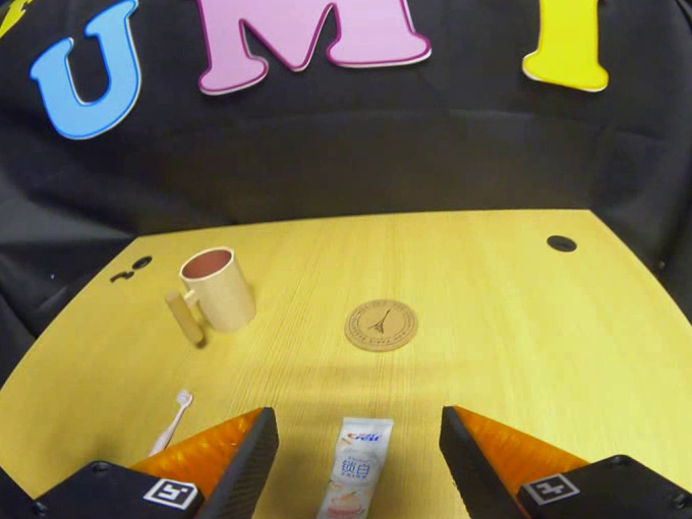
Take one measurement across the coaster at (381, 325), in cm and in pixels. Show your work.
Actual size ≈ 8.7 cm
Edge pixels: (345, 325), (416, 325)
Size in the image = 416 - 345 = 71 px
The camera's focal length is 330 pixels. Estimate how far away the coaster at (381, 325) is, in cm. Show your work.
Distance from the camera = focal length × actual size / size in the image = 330 × 8.7 / 71 = 40.4 cm
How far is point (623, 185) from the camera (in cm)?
47.4
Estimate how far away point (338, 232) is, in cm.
62.0
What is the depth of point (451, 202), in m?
0.600
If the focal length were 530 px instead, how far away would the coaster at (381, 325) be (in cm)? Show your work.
Distance from the camera = focal length × actual size / size in the image = 530 × 8.7 / 71 = 64.9 cm
